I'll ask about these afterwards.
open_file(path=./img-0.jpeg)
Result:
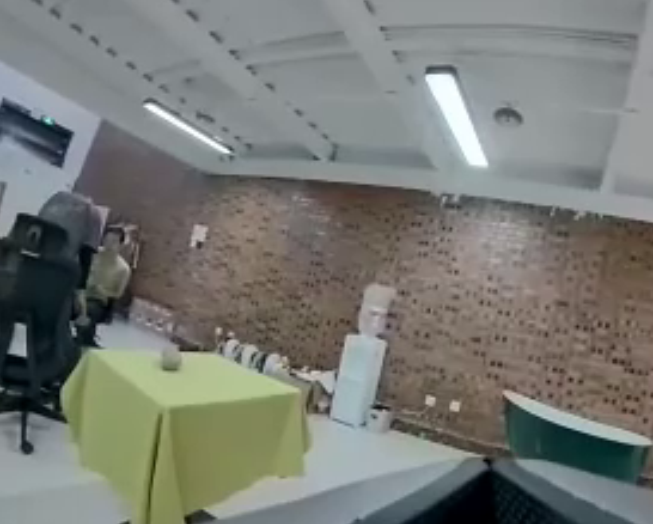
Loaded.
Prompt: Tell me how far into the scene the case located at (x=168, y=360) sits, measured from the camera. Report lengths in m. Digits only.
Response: 1.42

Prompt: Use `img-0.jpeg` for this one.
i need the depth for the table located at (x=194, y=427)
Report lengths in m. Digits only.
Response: 1.11

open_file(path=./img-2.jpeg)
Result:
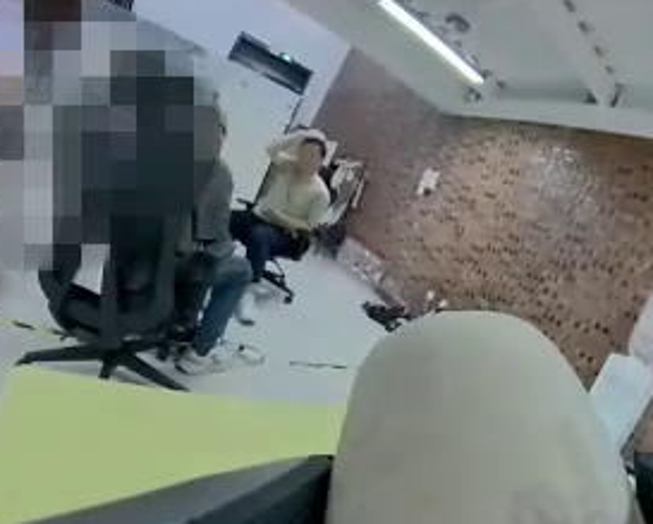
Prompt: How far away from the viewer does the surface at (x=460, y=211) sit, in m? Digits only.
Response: 3.57

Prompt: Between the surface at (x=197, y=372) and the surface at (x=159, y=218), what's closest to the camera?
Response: surface at (x=159, y=218)

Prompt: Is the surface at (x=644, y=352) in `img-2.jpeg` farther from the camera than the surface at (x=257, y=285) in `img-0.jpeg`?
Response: No.

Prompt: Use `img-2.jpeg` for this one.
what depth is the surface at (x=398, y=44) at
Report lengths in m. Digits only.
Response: 3.66

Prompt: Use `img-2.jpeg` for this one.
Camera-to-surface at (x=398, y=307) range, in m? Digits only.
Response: 3.89

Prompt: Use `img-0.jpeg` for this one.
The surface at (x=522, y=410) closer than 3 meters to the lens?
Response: Yes.

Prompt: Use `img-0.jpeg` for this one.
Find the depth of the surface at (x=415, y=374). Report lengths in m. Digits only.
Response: 3.34

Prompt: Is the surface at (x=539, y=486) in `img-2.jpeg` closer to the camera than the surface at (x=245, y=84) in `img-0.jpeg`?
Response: Yes.

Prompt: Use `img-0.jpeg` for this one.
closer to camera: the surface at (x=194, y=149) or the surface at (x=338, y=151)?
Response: surface at (x=338, y=151)

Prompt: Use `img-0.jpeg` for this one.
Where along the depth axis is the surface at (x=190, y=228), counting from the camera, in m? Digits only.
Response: 5.66

